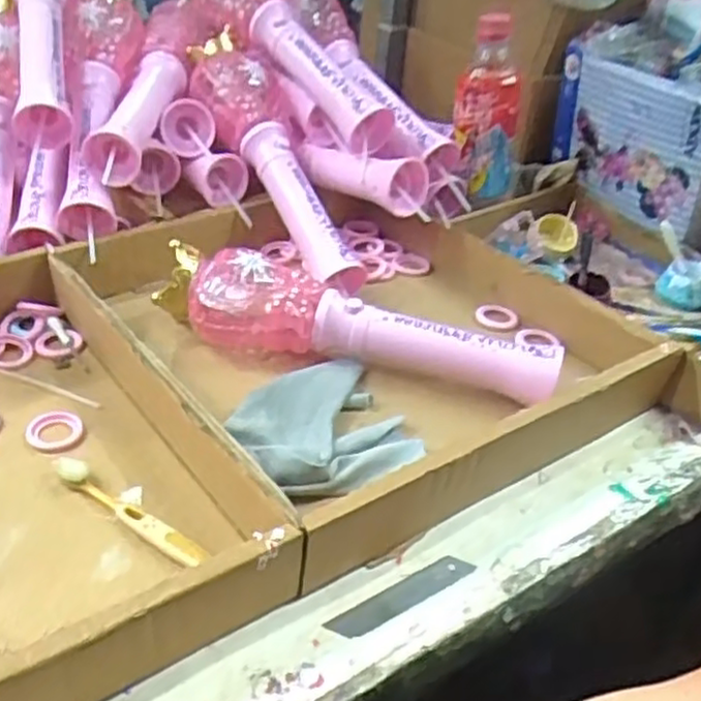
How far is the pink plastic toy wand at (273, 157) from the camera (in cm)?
72.0
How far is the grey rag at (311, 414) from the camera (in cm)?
53.0
